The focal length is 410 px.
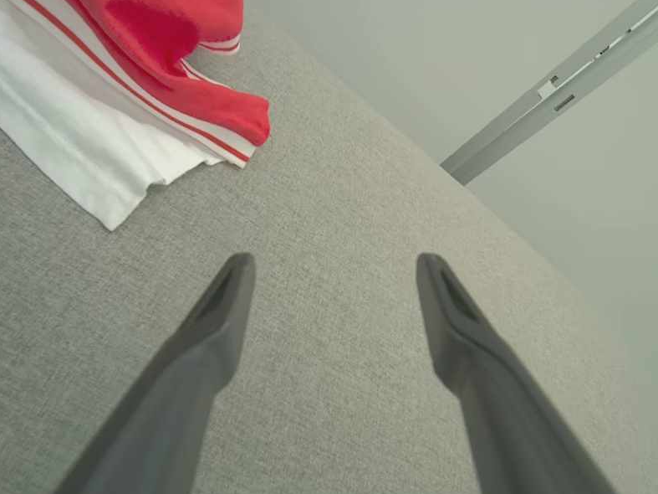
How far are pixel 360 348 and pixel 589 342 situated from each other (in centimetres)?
38.6

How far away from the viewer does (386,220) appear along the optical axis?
326mm

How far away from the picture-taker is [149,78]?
0.188 m

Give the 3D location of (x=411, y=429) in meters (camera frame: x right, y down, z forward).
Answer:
(0.048, 0.105, 0.235)

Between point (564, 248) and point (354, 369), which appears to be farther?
point (564, 248)

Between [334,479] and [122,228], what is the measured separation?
0.155 m

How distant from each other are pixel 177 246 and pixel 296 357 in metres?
0.082

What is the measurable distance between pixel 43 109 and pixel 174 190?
0.067 m

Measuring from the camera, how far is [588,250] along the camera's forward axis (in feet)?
2.908

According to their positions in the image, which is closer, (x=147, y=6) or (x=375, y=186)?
(x=147, y=6)

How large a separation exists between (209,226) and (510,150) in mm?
722

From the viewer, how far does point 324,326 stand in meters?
0.231

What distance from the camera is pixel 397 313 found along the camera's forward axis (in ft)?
0.901

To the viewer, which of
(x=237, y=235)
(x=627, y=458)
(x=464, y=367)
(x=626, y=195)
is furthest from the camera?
(x=626, y=195)

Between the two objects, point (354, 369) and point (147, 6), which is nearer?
point (147, 6)

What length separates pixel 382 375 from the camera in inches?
9.47

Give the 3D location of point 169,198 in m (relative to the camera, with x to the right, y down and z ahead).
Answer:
(-0.083, -0.025, 0.209)

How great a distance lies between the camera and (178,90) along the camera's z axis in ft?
0.639

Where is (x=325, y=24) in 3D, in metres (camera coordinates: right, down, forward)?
(-0.005, -0.375, 0.682)

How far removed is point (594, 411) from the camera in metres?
0.391

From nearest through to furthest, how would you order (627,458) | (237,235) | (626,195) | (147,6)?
1. (147,6)
2. (237,235)
3. (627,458)
4. (626,195)

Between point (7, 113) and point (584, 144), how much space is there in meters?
0.848

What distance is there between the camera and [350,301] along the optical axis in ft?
0.830
